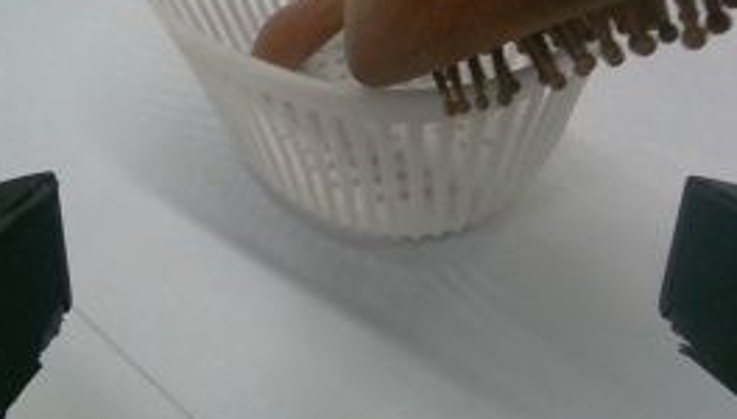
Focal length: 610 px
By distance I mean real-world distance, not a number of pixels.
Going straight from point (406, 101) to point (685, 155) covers 13.6 cm.
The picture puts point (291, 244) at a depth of 22.0 cm.
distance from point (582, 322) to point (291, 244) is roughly 9.9 cm
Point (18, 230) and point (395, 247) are 15.3 cm apart.
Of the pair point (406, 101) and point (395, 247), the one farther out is point (395, 247).
